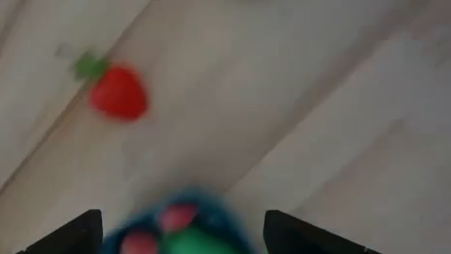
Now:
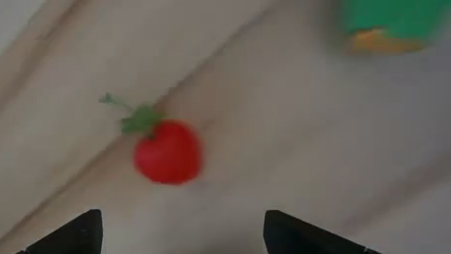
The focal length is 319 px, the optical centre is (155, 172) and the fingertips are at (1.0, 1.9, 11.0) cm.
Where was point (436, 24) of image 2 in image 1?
out of view
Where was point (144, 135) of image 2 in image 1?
[99, 82]
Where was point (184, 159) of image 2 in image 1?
[134, 101]
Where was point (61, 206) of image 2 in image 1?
[42, 158]
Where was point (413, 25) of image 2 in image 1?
out of view
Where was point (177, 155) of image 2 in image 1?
[128, 98]
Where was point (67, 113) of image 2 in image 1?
[35, 74]
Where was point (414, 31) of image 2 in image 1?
out of view
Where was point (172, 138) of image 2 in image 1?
[122, 84]
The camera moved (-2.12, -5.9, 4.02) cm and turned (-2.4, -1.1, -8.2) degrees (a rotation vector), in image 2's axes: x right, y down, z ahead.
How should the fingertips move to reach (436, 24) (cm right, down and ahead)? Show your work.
Match in image 1: out of view, so can't triangulate
Depth ≈ 13.9 cm
Right of the camera ≈ 12.4 cm
Down from the camera ≈ -6.6 cm
From the fingertips = (right, down, depth) - fingertips = (12.4, -6.6, 13.9) - (1.0, 1.9, 11.0) = (11.4, -8.5, 2.9) cm
If I closed now, would that point be between the fingertips? no
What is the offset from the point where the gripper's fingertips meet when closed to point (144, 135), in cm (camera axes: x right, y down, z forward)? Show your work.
Match in image 1: (99, 82)
Lens distortion: small
With the camera's turn undone = (99, 82) rotated by (2.4, 1.1, 8.2) degrees = (119, 61)
Parallax in y = 61 - 135 = -74 px
Pixels from centre = 61 - 172 = -111 px
Depth = (focal length × move down - pixels from centre × move ahead) / parallax = (319 × (-5.9) - (-111) × 4.02) / (-74) = (-1882.1 - (-446.22)) / (-74) = -1435.88 / (-74) = 19.4 cm
Right of the camera = (x - centre x) × depth / focal length = (144 - 155) × 19.4 / 319 = -0.7 cm
Down from the camera = (y - centre y) × depth / focal length = (135 - 172) × 19.4 / 319 = -2.3 cm
From the fingertips = (right, down, depth) - fingertips = (-0.7, -2.3, 19.4) - (1.0, 1.9, 11.0) = (-1.7, -4.2, 8.4) cm
If I closed now, would that point be between the fingertips? no
